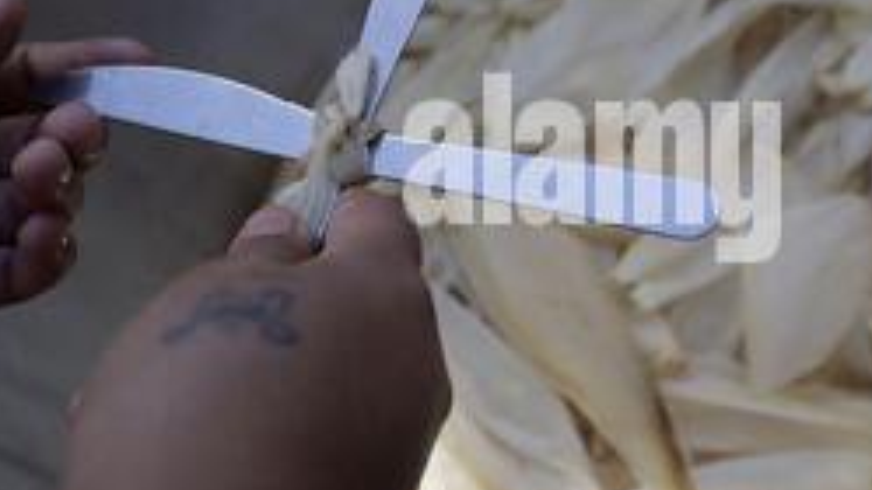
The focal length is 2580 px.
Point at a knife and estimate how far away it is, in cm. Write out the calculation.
Location: (393, 152)
Opposite edges: (43, 82), (716, 201)
Apparent span = √((716 − 43)² + (201 − 82)²) = 683 px
Real span ≈ 20.5 cm
Depth = focal length × real span / apparent span = 2580 × 20.5 / 683 = 77.4 cm
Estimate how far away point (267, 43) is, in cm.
113.1
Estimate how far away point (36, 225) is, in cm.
84.5
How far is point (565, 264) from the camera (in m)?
1.047
